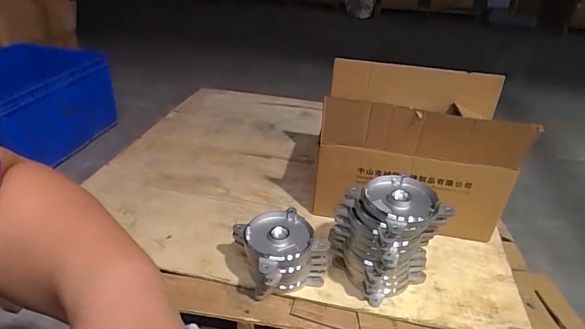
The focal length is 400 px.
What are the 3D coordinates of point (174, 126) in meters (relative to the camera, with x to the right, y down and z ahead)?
(-0.413, -0.133, 1.386)

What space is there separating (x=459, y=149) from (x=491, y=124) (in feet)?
0.26

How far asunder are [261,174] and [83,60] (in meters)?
0.75

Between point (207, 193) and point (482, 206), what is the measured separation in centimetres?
66.9

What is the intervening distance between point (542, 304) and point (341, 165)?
491mm

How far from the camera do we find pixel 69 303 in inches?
8.37

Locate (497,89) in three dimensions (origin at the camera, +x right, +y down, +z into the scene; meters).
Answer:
(0.492, -0.181, 0.956)

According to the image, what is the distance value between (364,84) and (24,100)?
1.02 metres

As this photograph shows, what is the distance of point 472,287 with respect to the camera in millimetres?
810

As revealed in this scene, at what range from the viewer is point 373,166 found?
2.952ft

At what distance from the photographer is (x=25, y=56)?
4.296ft

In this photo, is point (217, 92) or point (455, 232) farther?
point (217, 92)

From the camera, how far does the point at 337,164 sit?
0.92m

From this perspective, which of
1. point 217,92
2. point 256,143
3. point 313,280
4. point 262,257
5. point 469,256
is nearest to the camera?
point 262,257

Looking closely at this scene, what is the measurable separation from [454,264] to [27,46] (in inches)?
59.30

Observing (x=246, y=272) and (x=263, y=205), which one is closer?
(x=246, y=272)

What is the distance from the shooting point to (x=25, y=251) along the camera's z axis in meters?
0.25

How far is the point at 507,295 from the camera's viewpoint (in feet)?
2.61

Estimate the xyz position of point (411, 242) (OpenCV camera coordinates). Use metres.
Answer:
(0.213, 0.140, 0.713)

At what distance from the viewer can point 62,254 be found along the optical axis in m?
0.23

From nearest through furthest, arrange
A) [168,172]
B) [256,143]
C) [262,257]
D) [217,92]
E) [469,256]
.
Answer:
1. [262,257]
2. [469,256]
3. [168,172]
4. [256,143]
5. [217,92]

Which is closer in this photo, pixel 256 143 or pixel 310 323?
pixel 310 323

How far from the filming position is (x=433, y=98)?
3.485 ft
